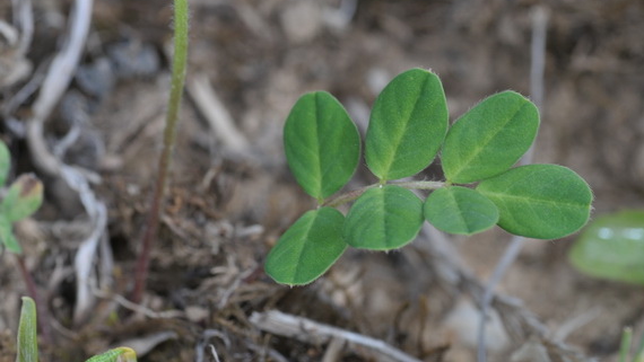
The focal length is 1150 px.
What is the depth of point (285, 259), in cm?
12.8
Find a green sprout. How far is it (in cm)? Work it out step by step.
Location: (408, 157)
Edge pixels: (299, 184), (577, 175)
Size in the image = sqrt((577 - 299)^2 + (184 - 175)^2) = 278 px
Actual size ≈ 3.1 cm
Distance from the camera = focal length * actual size / size in the image = 1150 * 3.1 / 278 = 12.8 cm
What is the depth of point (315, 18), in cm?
20.8
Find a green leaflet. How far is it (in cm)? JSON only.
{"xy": [642, 247], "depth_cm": 17.8}
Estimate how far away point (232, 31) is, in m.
0.200
